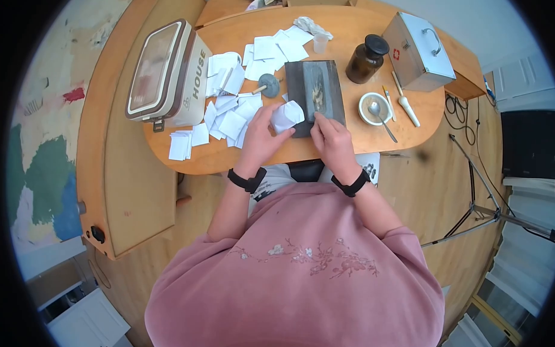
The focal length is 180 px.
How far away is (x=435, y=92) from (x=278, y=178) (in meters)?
0.67

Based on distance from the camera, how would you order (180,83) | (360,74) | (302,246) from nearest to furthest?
(302,246), (180,83), (360,74)

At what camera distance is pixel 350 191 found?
1.268 ft

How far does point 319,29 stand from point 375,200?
1.794ft

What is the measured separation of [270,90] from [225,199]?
30.4 cm

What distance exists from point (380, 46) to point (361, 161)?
359 millimetres

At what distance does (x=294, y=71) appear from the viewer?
0.45 m

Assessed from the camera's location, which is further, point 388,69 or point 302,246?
point 388,69

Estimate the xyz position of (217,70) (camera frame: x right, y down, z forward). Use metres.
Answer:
(-0.182, -0.307, 0.465)

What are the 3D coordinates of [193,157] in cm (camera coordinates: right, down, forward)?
(-26.4, -5.1, 53.8)

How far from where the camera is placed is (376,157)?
570 mm

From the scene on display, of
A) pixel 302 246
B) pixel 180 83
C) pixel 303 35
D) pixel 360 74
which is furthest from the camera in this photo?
pixel 303 35

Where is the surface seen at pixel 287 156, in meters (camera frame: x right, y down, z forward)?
(0.030, -0.050, 0.532)

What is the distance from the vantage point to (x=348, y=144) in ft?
1.14

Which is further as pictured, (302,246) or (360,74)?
(360,74)

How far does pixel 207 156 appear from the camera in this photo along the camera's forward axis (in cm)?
53.1

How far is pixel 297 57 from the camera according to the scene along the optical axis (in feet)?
1.58

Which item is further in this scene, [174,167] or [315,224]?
[174,167]

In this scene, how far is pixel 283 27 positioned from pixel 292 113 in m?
0.36

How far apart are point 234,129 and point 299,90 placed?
206 millimetres

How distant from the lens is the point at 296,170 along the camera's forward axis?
0.71 meters

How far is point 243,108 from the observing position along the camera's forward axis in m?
0.49

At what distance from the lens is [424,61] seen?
29.9cm
